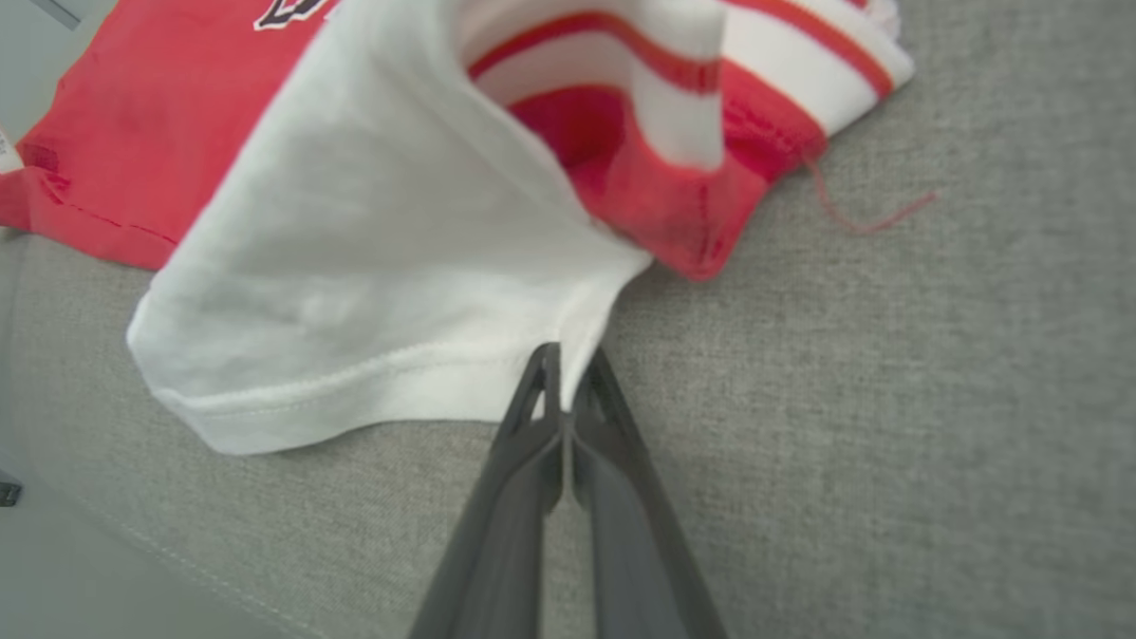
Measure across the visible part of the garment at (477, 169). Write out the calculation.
True size: about 6.1 cm
Endpoints: (329, 23), (611, 303)
Apparent size = sqrt((611 - 329)^2 + (303 - 23)^2) = 397 px
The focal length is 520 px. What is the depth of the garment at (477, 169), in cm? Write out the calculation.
Distance from the camera = focal length * true size / apparent size = 520 * 6.1 / 397 = 8.0 cm
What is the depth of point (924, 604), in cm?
7.1
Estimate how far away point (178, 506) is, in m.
0.168
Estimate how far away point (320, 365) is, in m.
0.113
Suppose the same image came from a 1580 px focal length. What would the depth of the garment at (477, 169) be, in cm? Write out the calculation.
Distance from the camera = focal length * true size / apparent size = 1580 * 6.1 / 397 = 24.3 cm
